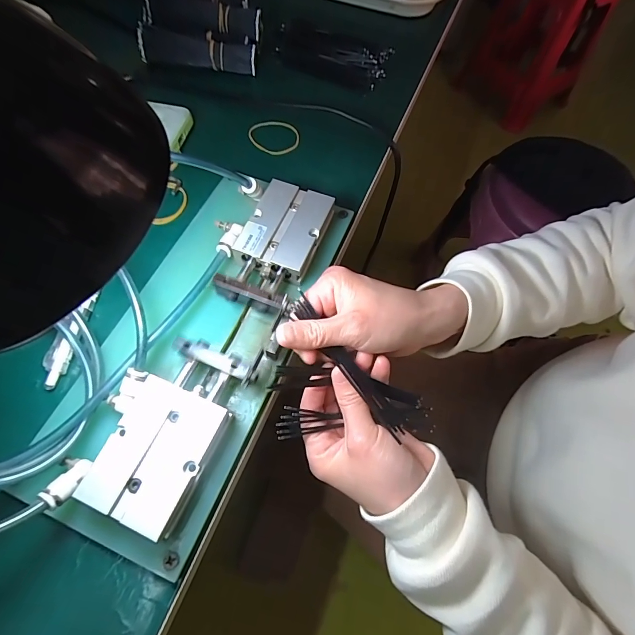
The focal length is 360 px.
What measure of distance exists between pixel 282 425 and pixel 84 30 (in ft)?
1.734

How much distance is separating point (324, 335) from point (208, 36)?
0.371m

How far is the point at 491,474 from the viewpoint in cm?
36.7

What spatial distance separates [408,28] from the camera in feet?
1.504

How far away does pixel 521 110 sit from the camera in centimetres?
151.0

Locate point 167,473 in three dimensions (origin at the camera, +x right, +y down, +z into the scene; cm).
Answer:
(-8.4, 8.7, 20.1)

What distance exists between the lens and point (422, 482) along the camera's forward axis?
219 millimetres

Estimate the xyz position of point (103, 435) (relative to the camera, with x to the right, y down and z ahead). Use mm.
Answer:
(-131, 72, 220)

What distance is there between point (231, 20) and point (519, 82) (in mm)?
1495

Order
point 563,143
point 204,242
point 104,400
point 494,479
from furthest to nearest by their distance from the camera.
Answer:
1. point 563,143
2. point 494,479
3. point 204,242
4. point 104,400

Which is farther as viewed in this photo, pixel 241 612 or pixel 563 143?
pixel 241 612

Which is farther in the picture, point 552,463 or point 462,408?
point 462,408

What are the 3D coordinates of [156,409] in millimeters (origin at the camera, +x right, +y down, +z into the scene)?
(-96, 55, 215)

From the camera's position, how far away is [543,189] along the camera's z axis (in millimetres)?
667

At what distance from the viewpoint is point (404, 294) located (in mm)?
246

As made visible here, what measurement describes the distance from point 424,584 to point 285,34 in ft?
1.699

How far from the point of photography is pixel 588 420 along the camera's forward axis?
0.808 feet

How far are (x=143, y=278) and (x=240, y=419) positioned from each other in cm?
14.2

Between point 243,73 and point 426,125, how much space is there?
1.540 metres

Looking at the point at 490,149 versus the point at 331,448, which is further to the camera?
the point at 490,149

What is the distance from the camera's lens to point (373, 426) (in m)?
0.228

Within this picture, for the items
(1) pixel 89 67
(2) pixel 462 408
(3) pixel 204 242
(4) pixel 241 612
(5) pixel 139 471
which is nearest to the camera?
(1) pixel 89 67

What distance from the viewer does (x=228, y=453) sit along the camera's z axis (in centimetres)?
22.6
